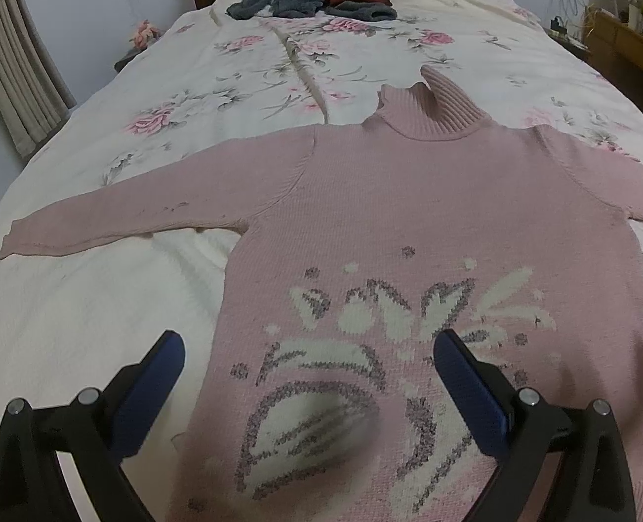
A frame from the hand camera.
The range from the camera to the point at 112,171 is 0.375 m.
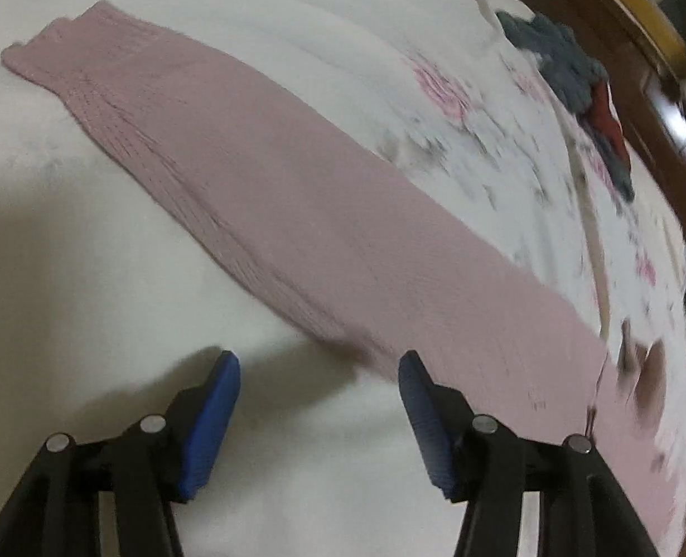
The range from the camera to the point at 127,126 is 0.126 m.
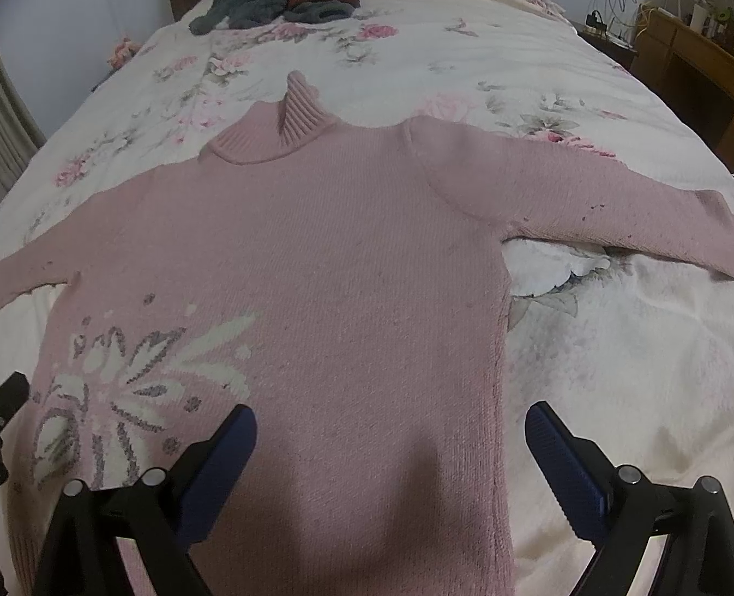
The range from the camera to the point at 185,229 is 0.295 m.
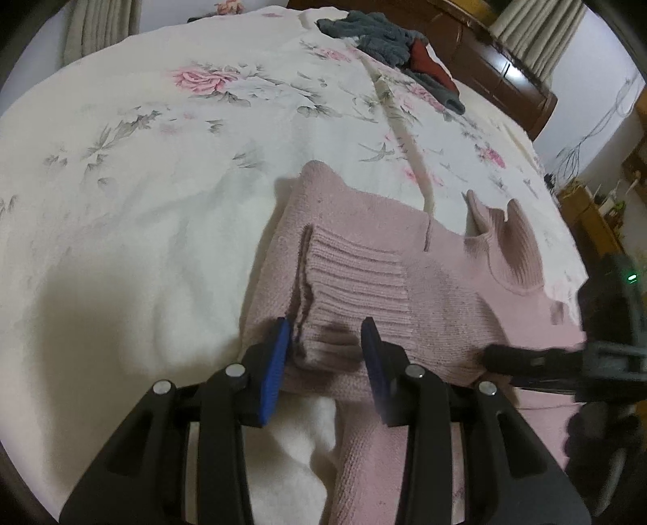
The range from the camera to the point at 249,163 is 0.185 m.
